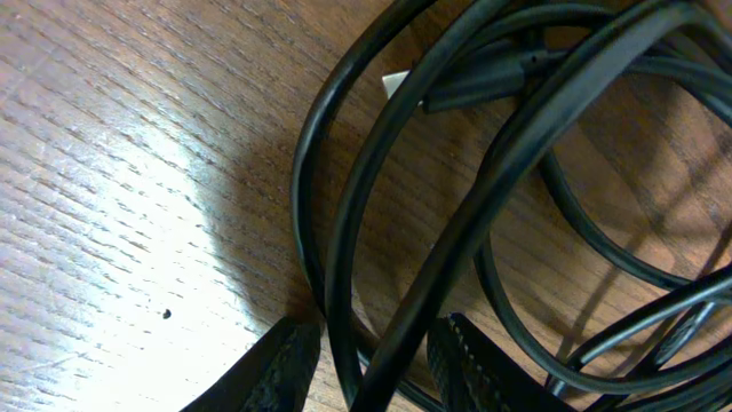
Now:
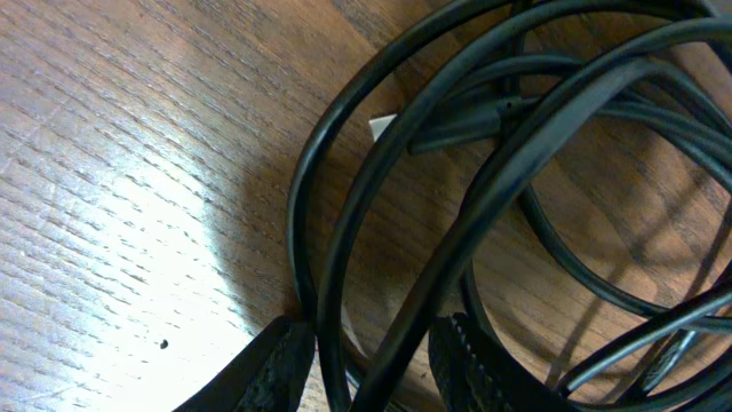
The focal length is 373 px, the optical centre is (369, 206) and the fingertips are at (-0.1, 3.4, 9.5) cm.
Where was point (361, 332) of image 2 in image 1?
[371, 302]
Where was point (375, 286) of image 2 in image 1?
[387, 255]
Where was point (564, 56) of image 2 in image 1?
[594, 5]
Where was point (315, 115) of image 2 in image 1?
[324, 69]
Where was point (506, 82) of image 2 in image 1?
[530, 35]
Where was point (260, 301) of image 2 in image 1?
[265, 270]
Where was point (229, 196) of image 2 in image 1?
[232, 157]
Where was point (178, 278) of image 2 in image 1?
[181, 246]
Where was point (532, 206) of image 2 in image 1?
[553, 173]
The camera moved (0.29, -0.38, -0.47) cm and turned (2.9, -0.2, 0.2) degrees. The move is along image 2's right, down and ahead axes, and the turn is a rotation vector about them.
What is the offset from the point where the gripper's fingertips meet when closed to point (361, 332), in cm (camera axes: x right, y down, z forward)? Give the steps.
Match in image 1: (371, 302)
Lens distortion: small
Corrected for the turn = (371, 302) rotated by (-2.9, 0.2, -0.2) degrees = (373, 322)
Parallax in x = 373 - 361 = 12 px
Pixels from centre = 373 - 369 = 4 px
Depth = (focal length · move right - pixels from centre · move ahead) / parallax = (373 · 0.29 - 4 · (-0.47)) / 12 = (108.17 - (-1.88)) / 12 = 110.05 / 12 = 9.2 cm
Right of the camera = (x - centre x) · depth / focal length = (361 - 369) · 9.2 / 373 = -0.2 cm
Down from the camera = (y - centre y) · depth / focal length = (332 - 206) · 9.2 / 373 = 3.1 cm
Offset = (right, down, depth) - fingertips = (-0.2, 3.1, 9.2) - (-0.1, 3.4, 9.5) = (-0.1, -0.3, -0.3) cm
Between the fingers? yes
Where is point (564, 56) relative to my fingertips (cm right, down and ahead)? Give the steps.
Match in image 1: (594, 5)
Lens distortion: small
Corrected for the turn = (594, 5) rotated by (-2.9, 0.2, -0.2) degrees = (589, 28)
Parallax in y = 28 - 56 = -28 px
Pixels from centre = 28 - 206 = -178 px
Depth = (focal length · move down - pixels from centre · move ahead) / parallax = (373 · (-0.38) - (-178) · (-0.47)) / (-28) = (-141.74 - 83.66) / (-28) = -225.4 / (-28) = 8.1 cm
Right of the camera = (x - centre x) · depth / focal length = (564 - 369) · 8.1 / 373 = 4.2 cm
Down from the camera = (y - centre y) · depth / focal length = (56 - 206) · 8.1 / 373 = -3.3 cm
Offset = (right, down, depth) - fingertips = (4.2, -3.3, 8.1) - (-0.1, 3.4, 9.5) = (4.3, -6.7, -1.4) cm
Between the fingers? no
